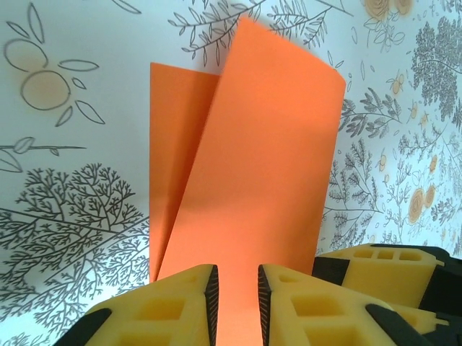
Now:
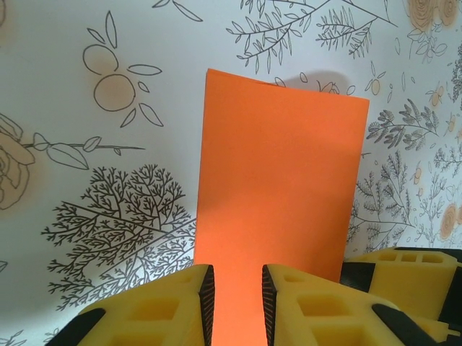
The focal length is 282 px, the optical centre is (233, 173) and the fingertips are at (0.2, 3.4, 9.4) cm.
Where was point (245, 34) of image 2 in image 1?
[189, 26]
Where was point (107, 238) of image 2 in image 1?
[49, 242]
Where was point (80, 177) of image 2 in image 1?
[13, 181]
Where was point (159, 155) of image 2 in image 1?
[103, 153]
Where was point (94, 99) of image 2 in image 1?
[22, 98]
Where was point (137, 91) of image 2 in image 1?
[72, 88]
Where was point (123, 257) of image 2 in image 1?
[70, 261]
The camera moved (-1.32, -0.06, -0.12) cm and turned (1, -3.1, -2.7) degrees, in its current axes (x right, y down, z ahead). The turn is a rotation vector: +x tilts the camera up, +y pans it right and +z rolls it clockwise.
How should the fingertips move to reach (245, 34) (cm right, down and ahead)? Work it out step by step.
Match in image 1: (189, 26)
Lens distortion: small
Corrected for the turn = (189, 26) rotated by (-1, 3.1, 2.7) degrees = (212, 32)
Parallax in x = 212 - 245 = -33 px
Pixels from centre = 212 - 233 = -21 px
Depth = (focal length × move right - pixels from centre × move ahead) / parallax = (282 × (-1.32) - (-21) × (-0.12)) / (-33) = (-372.24 - 2.52) / (-33) = -374.76 / (-33) = 11.4 cm
Right of the camera = (x - centre x) × depth / focal length = (245 - 233) × 11.4 / 282 = 0.5 cm
Down from the camera = (y - centre y) × depth / focal length = (34 - 173) × 11.4 / 282 = -5.6 cm
Offset = (right, down, depth) - fingertips = (0.5, -5.6, 11.4) - (0.2, 3.4, 9.4) = (0.3, -9.0, 2.0) cm
Would closing now pinch that exact spot? no
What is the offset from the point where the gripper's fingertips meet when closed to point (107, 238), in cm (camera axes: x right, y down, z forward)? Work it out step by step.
Match in image 1: (49, 242)
Lens distortion: small
Corrected for the turn = (49, 242) rotated by (-1, 3.1, 2.7) degrees = (66, 237)
Parallax in x = 66 - 107 = -41 px
Pixels from centre = 66 - 233 = -167 px
Depth = (focal length × move right - pixels from centre × move ahead) / parallax = (282 × (-1.32) - (-167) × (-0.12)) / (-41) = (-372.24 - 20.04) / (-41) = -392.28 / (-41) = 9.6 cm
Right of the camera = (x - centre x) × depth / focal length = (107 - 233) × 9.6 / 282 = -4.3 cm
Down from the camera = (y - centre y) × depth / focal length = (238 - 173) × 9.6 / 282 = 2.2 cm
Offset = (right, down, depth) - fingertips = (-4.3, 2.2, 9.6) - (0.2, 3.4, 9.4) = (-4.5, -1.2, 0.2) cm
Would closing now pinch that exact spot? maybe
